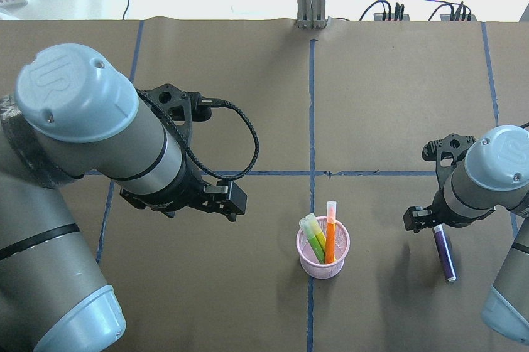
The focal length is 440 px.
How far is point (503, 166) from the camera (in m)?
0.50
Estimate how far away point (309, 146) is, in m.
0.92
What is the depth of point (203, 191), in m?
0.53
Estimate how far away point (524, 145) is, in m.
0.50
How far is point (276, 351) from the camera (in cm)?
77.1
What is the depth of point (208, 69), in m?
0.99
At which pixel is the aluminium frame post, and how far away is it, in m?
(311, 14), 0.992 m
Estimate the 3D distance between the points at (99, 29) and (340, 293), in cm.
82.9
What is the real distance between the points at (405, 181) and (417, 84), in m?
0.24
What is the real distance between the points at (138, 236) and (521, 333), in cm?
68.3
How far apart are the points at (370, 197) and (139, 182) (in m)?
0.53
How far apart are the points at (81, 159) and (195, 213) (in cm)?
50.5
